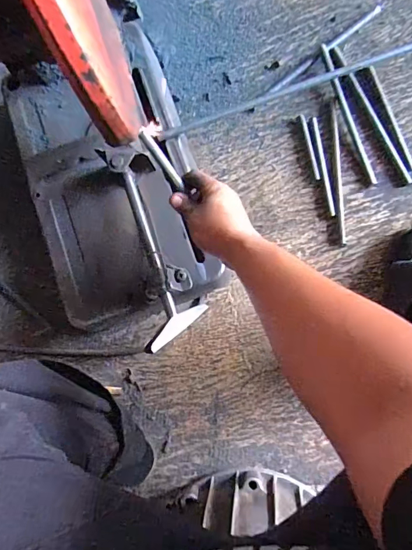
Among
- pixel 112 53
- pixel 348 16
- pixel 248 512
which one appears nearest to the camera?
pixel 112 53

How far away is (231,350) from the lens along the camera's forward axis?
2.153ft

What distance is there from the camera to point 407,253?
610mm

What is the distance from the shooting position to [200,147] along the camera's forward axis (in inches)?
27.42

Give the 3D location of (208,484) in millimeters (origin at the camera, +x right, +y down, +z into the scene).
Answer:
(3, 314, 614)

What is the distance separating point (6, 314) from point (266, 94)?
583mm

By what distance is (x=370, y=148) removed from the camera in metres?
0.658

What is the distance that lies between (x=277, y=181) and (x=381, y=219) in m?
0.175

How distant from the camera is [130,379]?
2.198 ft

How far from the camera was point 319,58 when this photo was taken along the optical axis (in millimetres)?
685

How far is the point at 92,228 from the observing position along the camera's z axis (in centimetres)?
63.8

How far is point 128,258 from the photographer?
2.037 ft

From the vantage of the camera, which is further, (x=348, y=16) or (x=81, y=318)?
(x=348, y=16)

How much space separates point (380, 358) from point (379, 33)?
2.110ft

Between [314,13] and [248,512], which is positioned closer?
[248,512]

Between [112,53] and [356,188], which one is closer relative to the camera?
[112,53]

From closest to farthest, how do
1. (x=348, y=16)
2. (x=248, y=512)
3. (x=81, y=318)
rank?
(x=248, y=512)
(x=81, y=318)
(x=348, y=16)

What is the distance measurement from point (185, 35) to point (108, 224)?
370 millimetres

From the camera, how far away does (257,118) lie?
2.279 feet

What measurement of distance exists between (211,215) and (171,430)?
1.256 ft

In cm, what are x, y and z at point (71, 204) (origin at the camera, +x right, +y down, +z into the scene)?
(-20.9, -11.0, 64.3)

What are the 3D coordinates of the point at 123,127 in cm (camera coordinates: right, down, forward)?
(-6.3, -11.3, 31.8)

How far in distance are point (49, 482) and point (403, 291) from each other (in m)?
0.401
